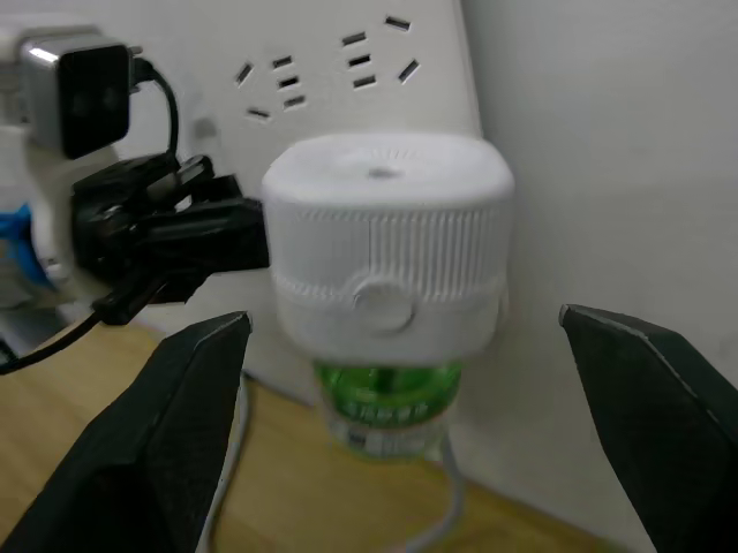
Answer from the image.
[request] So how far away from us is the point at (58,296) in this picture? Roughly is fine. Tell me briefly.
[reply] It's roughly 18 cm from the lens.
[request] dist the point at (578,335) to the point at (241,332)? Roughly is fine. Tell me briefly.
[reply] Approximately 7 cm.
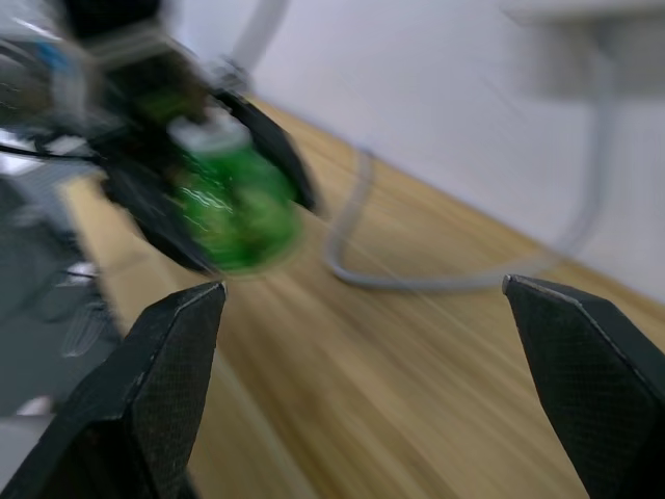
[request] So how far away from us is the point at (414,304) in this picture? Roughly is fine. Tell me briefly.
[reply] It's roughly 33 cm from the lens.
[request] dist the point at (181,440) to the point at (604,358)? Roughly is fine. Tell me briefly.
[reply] Approximately 7 cm.
